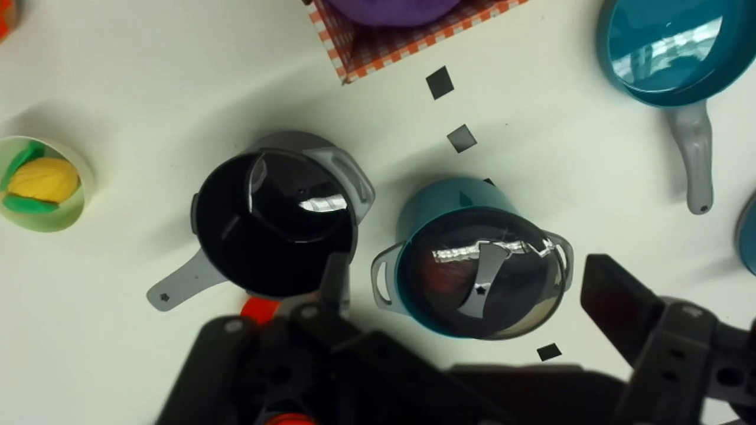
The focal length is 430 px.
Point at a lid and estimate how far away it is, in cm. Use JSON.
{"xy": [466, 271], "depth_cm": 31.4}
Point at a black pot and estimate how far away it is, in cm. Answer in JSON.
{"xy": [274, 224], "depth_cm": 38.5}
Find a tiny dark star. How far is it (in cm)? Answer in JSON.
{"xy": [481, 291], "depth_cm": 31.2}
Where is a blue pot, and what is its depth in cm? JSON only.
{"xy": [455, 198], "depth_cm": 32.0}
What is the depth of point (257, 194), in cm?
37.4
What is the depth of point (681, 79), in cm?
33.3
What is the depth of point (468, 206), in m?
0.299
